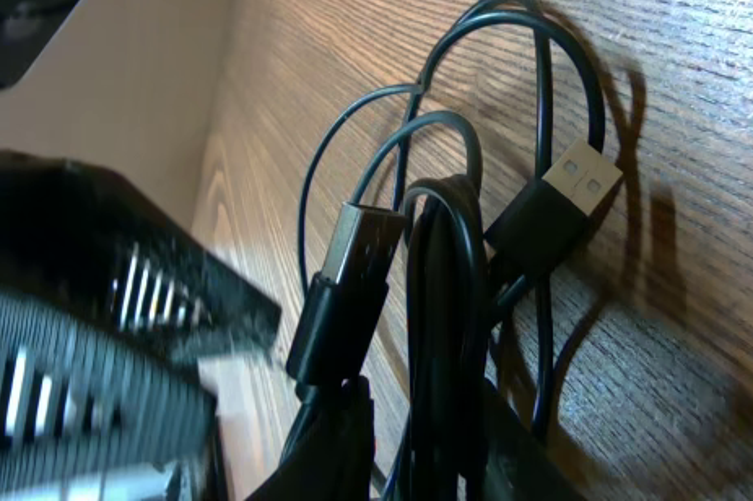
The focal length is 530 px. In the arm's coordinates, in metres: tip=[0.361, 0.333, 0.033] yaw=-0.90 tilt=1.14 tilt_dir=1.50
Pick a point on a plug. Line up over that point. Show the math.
Plug: pixel (535, 231)
Where the gripper would land: (590, 387)
Offset right in the picture ≈ 0.011 m, after correcting for the viewing angle (in raw pixels, the point is left of the landing spot)
Offset up in the picture ≈ 0.031 m
Picture right, in the arm's axes = (cos(yaw), sin(yaw)) = (cos(-0.90), sin(-0.90)) = (0.622, -0.783)
Picture up, in the arm's axes = (-sin(yaw), cos(yaw)) = (0.783, 0.622)
Move = offset right * picture right + offset up * picture up = 0.011 * (0.622, -0.783) + 0.031 * (0.783, 0.622) = (0.031, 0.011) m
Goal = tip + move = (0.361, 0.333) + (0.031, 0.011) = (0.392, 0.344) m
Distance to move = sqrt(0.031^2 + 0.011^2) = 0.033 m
Lined up already (within 0.02 m)? 0.033 >= 0.02, so no
